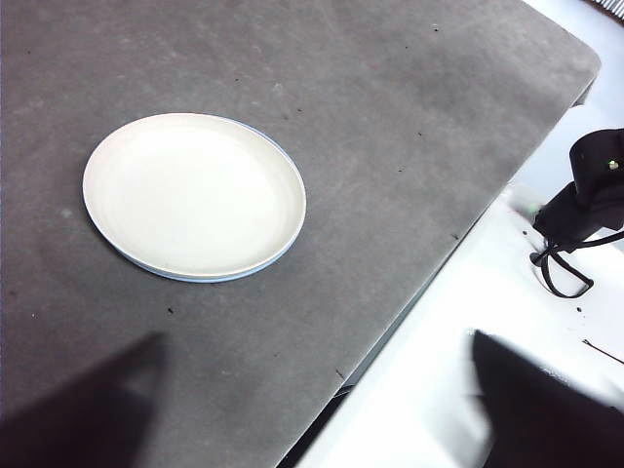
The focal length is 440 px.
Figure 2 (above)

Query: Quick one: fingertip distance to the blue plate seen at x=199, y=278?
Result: 29.4 centimeters
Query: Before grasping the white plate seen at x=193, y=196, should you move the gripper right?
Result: no
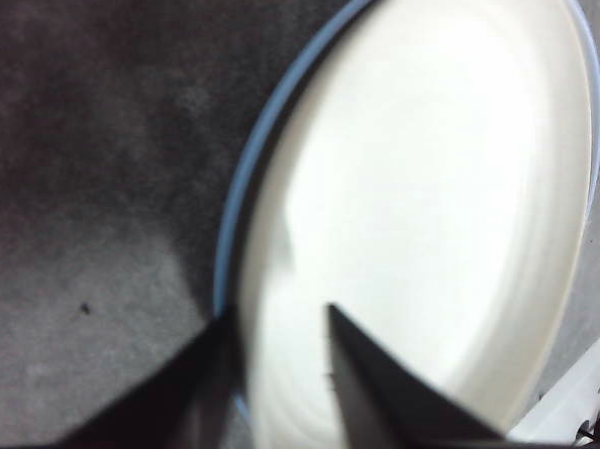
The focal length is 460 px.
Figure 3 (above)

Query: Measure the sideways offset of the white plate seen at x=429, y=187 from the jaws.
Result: right by 5.6 centimeters
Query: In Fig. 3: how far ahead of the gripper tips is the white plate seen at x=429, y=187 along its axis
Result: 6.7 centimeters
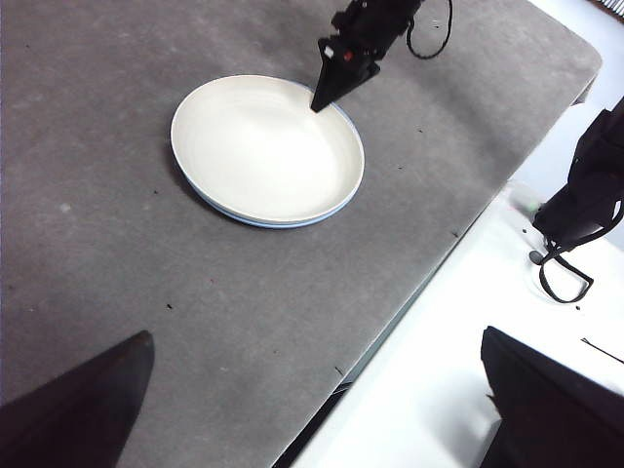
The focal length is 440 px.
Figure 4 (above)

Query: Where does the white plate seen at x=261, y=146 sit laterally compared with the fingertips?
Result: left by 6.6 centimeters
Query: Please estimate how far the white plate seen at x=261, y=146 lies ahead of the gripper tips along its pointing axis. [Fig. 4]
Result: 39.5 centimeters
